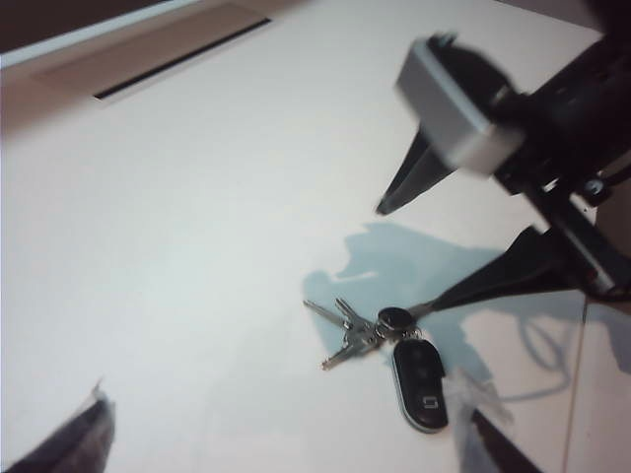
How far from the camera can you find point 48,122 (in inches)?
18.68

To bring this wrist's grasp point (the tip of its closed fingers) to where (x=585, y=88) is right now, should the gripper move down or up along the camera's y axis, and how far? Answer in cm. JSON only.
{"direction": "up", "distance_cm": 10.7}

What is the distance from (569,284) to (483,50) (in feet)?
2.237

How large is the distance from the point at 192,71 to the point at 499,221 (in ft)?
1.407

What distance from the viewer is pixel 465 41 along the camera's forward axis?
31.82 inches

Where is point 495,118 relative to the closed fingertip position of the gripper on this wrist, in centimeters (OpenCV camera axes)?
(8.0, -8.7, 9.0)

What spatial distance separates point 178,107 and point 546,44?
70.6 centimetres

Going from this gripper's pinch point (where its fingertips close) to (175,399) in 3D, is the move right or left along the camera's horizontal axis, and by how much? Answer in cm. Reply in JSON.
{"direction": "left", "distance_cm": 8.6}

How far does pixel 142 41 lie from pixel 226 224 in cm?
38.5

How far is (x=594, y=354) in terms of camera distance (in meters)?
0.361

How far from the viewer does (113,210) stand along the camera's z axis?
1.309 ft

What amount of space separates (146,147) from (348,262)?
249 mm

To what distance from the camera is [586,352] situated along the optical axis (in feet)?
1.182

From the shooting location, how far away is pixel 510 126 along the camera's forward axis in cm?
19.4

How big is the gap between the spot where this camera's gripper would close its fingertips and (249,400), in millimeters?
215

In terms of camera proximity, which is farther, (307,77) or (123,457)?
(307,77)

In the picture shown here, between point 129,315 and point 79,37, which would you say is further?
point 79,37

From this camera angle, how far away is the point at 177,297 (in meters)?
0.344

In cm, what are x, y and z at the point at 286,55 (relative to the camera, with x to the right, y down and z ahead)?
(-5.6, -27.1, 66.8)

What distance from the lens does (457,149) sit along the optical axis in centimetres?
18.5

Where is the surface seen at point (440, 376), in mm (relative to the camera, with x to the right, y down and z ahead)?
(81, 97, 313)

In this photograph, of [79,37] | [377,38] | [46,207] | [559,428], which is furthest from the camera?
[377,38]

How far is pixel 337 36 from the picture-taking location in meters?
0.742

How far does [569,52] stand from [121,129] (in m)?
0.800

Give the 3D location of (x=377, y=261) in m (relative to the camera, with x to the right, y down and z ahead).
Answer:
(0.048, 0.021, 0.400)

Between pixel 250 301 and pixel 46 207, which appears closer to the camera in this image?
pixel 250 301

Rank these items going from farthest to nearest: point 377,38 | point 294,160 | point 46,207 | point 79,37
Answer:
1. point 377,38
2. point 79,37
3. point 294,160
4. point 46,207
